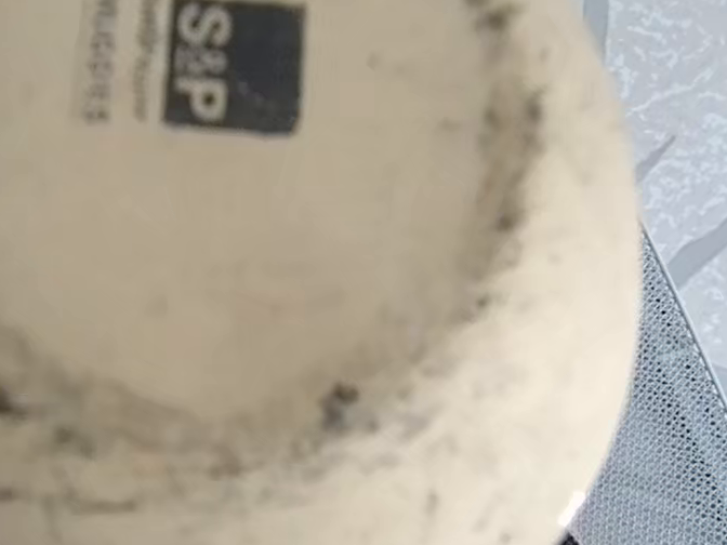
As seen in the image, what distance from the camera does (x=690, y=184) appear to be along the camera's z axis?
695mm

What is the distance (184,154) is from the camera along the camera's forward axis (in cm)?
5.2

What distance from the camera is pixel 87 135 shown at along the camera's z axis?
0.052m

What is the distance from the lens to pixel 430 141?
56 mm

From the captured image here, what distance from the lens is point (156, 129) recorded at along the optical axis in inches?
2.06

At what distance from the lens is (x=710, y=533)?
0.622 meters

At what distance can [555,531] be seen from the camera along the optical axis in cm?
6.1

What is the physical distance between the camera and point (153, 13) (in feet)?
0.179

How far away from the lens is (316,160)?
0.054m
